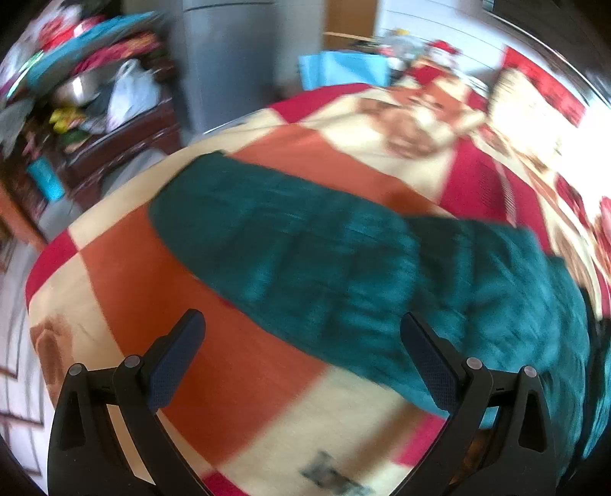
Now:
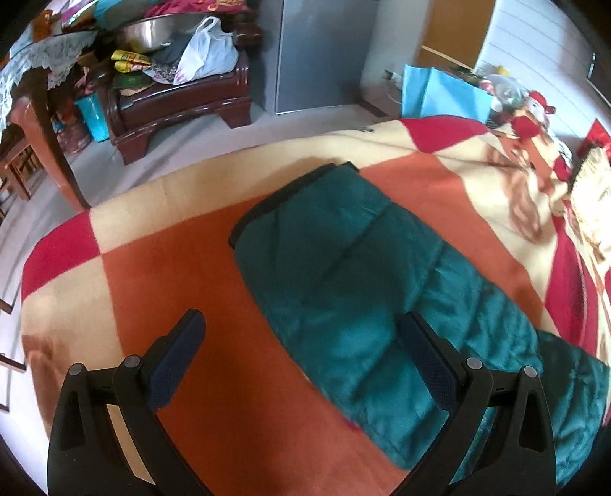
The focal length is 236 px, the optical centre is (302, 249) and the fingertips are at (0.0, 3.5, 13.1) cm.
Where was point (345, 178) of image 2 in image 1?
[213, 162]
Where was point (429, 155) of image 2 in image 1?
[294, 124]
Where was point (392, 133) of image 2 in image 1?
[261, 119]
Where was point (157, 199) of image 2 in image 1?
[107, 210]
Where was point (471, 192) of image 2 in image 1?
[332, 138]
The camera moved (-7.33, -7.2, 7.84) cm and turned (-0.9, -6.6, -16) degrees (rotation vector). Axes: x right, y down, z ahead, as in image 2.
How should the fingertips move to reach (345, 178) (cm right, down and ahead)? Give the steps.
Match in image 1: (213, 162)
Lens distortion: too large to triangulate
Depth ≈ 15.5 cm
Right of the camera ≈ 2.9 cm
Down from the camera ≈ -4.9 cm
From the fingertips = (right, down, depth) − fingertips = (2.9, -4.9, 15.5) − (0.0, 3.5, 13.1) = (2.9, -8.4, 2.4) cm
Between the fingers? no
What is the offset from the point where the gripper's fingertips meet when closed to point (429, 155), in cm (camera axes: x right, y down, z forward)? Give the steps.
Match in image 1: (294, 124)
Lens distortion: too large to triangulate
Depth ≈ 22.9 cm
Right of the camera ≈ 14.7 cm
Down from the camera ≈ -10.9 cm
From the fingertips = (right, down, depth) − fingertips = (14.7, -10.9, 22.9) − (0.0, 3.5, 13.1) = (14.7, -14.4, 9.8) cm
Between the fingers? no
